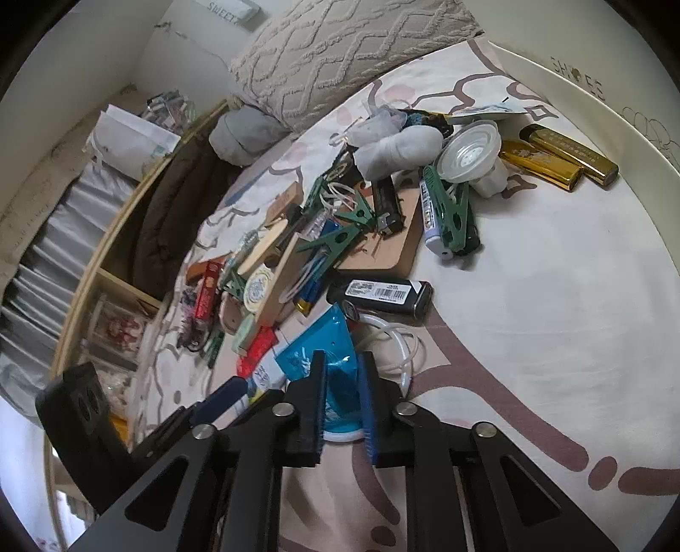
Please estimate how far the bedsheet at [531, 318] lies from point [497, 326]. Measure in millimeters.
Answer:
Somewhere around 18 millimeters.
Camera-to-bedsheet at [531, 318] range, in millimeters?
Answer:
It's 98 millimeters away.
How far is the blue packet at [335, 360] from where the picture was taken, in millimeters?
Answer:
The depth is 135 millimeters.
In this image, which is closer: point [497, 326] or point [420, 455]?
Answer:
Point [420, 455].
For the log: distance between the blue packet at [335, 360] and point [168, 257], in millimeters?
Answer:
Straight line: 720 millimeters.
